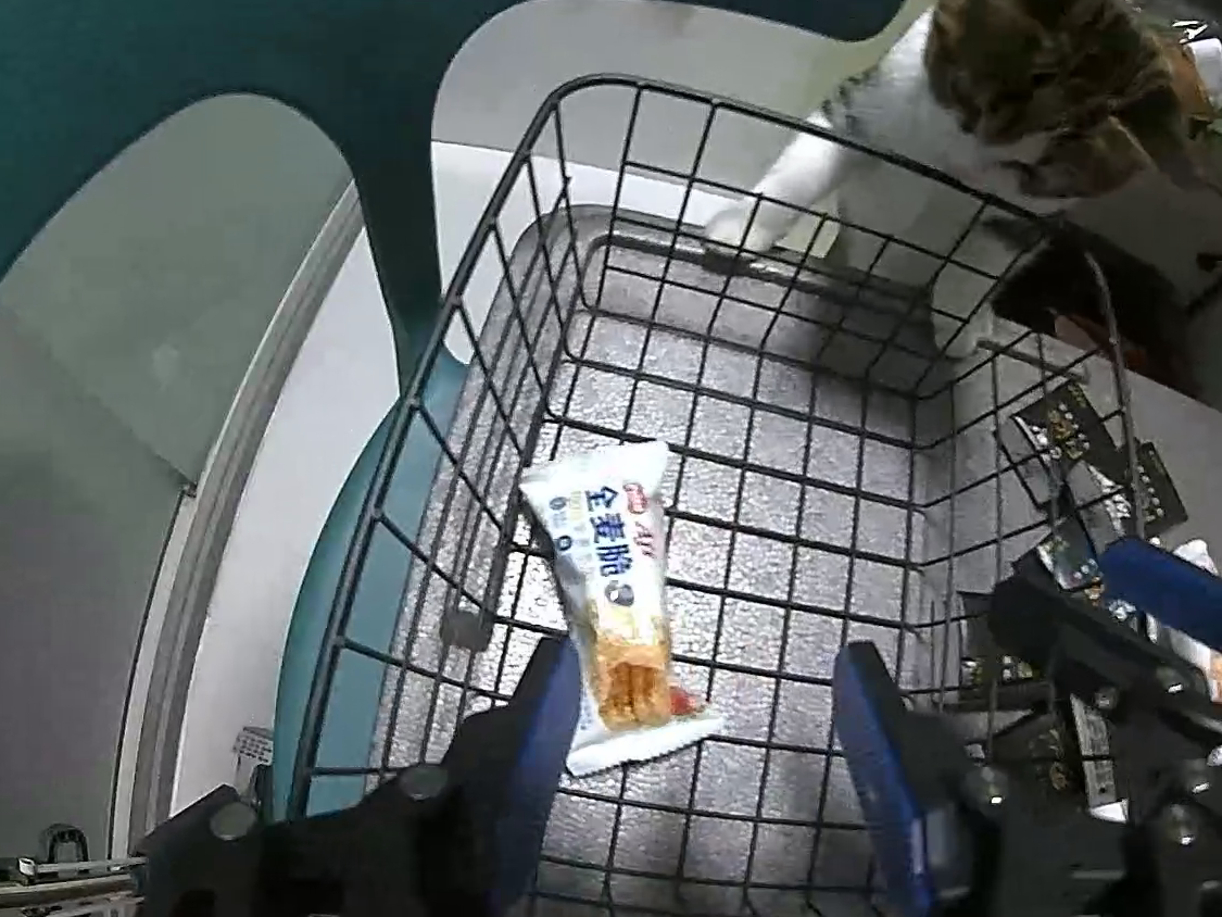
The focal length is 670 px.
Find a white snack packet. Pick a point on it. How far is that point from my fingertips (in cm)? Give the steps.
Where the fingertips would meet: at (700, 652), depth ~ 13.1 cm
White snack packet: at (597, 503), depth ~ 24.8 cm
Ahead = object depth - fingertip depth = 24.8 - 13.1 = 11.7 cm
Right of the fingertips ~ -3.8 cm
Down from the fingertips ~ -2.5 cm
Straight-line distance = sqrt(ahead**2 + right**2 + down**2) = sqrt(11.7**2 + (-3.8)**2 + (-2.5)**2) = 12.6 cm
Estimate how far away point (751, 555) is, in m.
0.268
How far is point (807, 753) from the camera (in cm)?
24.7
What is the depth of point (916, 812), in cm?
7.4
